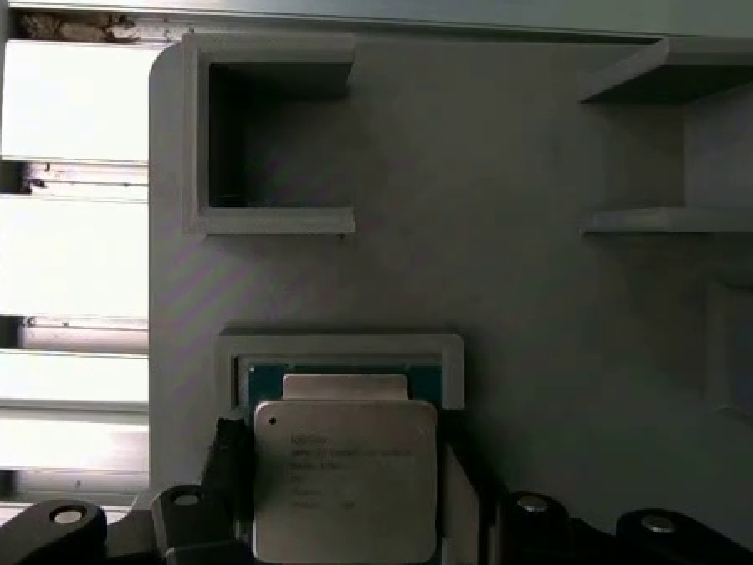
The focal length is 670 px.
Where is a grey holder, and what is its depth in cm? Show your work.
Pixel: (748, 99)
Opposite edges: (705, 40), (707, 231)
Size in the image = √((707 − 705)² + (231 − 40)²) = 191 px
Real size ≈ 3.7 cm
Depth = focal length × real size / size in the image = 670 × 3.7 / 191 = 13.0 cm
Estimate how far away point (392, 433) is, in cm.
15.0
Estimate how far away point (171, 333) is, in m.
0.16
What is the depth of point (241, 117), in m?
0.16
